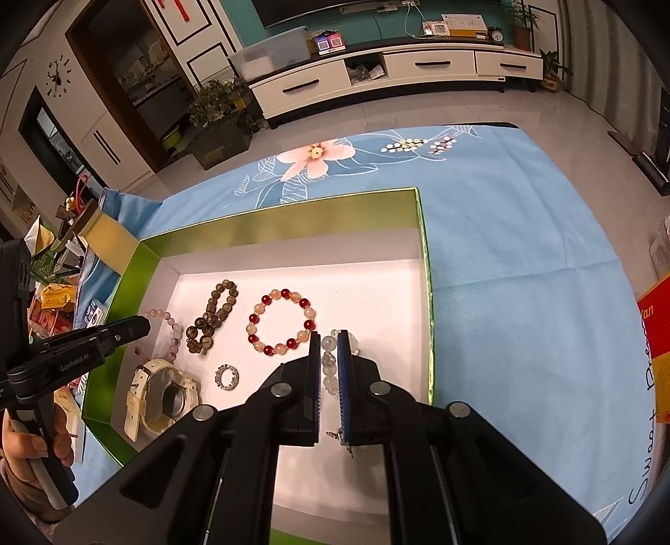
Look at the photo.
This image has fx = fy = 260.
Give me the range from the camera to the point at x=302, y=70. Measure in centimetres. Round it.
117
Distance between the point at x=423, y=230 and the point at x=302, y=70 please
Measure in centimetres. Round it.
159
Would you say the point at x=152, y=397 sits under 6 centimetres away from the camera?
no
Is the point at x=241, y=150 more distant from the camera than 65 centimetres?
yes
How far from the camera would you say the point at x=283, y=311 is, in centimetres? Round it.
21
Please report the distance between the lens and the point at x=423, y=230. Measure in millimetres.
121
